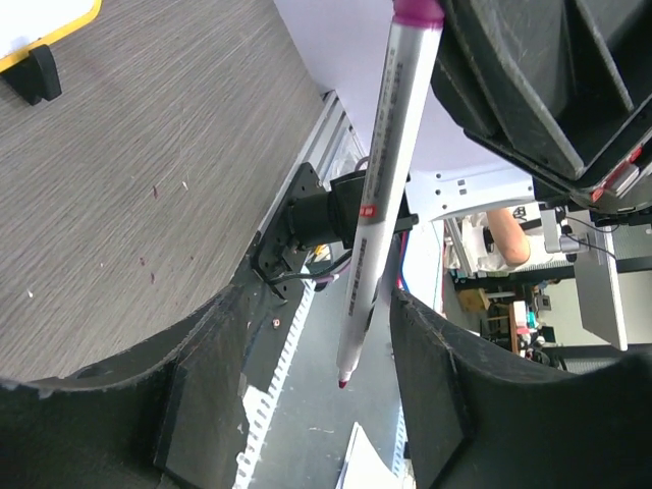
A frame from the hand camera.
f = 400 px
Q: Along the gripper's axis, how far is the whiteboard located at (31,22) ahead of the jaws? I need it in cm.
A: 17.3
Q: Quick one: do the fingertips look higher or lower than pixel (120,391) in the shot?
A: higher
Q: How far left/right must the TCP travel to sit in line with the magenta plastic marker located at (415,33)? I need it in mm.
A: 21 right
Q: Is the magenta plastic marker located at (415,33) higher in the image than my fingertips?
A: yes
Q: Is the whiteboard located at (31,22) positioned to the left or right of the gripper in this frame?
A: left
